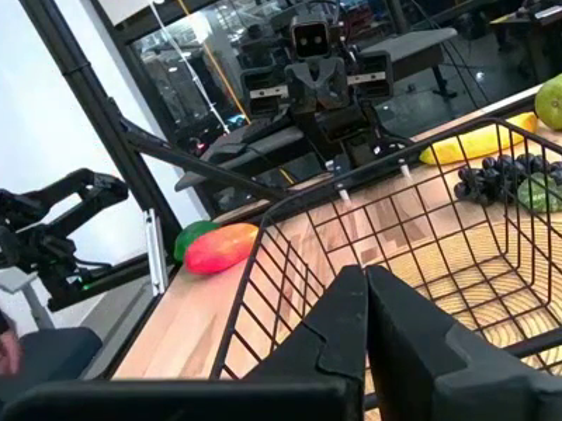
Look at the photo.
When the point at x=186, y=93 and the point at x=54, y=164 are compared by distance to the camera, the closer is the point at x=54, y=164.
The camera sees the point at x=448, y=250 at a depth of 0.5 m.
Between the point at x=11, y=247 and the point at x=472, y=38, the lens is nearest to the point at x=11, y=247.
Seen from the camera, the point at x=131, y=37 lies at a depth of 3.7 m.
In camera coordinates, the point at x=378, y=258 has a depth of 0.5 m.
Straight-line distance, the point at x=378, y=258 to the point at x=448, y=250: 0.1 m.
